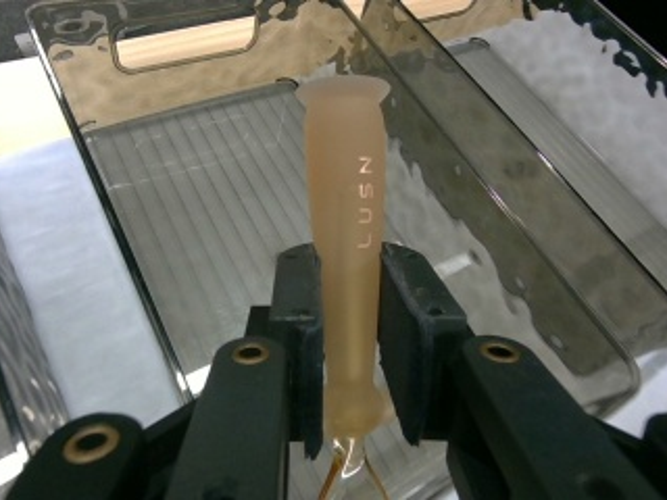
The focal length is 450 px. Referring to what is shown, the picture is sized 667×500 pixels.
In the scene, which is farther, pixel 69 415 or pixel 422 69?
pixel 422 69

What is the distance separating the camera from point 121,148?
25.5 centimetres

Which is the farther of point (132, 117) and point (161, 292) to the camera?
point (132, 117)

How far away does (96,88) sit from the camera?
24.3 cm

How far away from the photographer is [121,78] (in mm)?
247

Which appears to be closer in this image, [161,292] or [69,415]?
[69,415]

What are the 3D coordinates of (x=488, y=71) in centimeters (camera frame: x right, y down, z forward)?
(12.7, -14.6, 37.7)

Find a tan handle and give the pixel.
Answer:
(347, 209)

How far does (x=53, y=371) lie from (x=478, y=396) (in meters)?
0.196

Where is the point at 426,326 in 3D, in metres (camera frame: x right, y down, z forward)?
(0.015, 0.013, 0.076)

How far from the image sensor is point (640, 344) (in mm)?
218

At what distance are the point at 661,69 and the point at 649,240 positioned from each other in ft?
0.368

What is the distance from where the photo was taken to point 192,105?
0.936 ft

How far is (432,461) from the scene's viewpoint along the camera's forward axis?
214 millimetres

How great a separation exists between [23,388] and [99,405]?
0.060m

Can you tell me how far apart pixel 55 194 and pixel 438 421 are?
236 mm

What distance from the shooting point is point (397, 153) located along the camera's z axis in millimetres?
252

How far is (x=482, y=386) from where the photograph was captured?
0.064 meters
